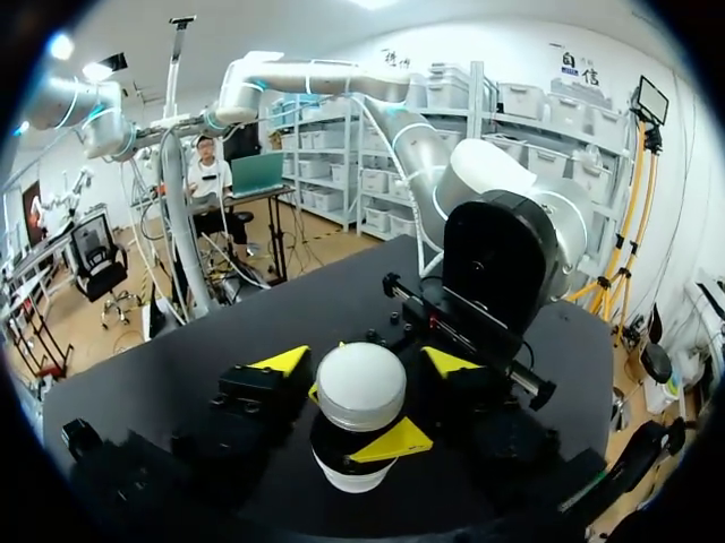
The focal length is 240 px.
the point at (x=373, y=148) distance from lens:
2.10 m
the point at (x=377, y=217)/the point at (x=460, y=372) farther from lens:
the point at (x=377, y=217)
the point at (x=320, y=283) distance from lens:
0.51 m
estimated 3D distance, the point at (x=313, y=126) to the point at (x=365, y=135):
1.10 m
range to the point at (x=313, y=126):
2.72 m
